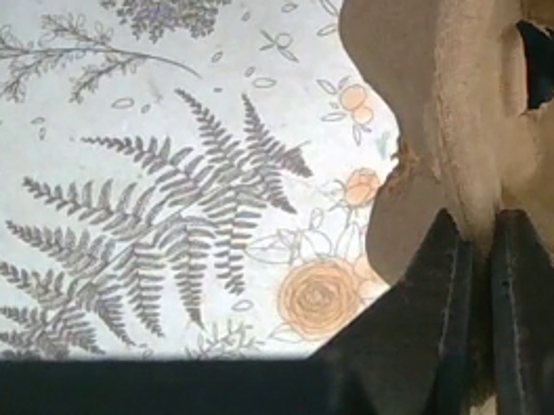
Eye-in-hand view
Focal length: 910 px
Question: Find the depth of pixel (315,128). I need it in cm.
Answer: 42.6 cm.

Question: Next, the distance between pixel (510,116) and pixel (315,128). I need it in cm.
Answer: 24.8 cm.

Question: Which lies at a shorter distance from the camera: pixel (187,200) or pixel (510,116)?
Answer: Pixel (510,116).

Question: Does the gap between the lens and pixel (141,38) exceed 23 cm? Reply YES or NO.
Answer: YES.

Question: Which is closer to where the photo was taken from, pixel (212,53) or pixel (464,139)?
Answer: Pixel (464,139).

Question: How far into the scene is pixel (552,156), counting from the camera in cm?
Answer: 18.9 cm.

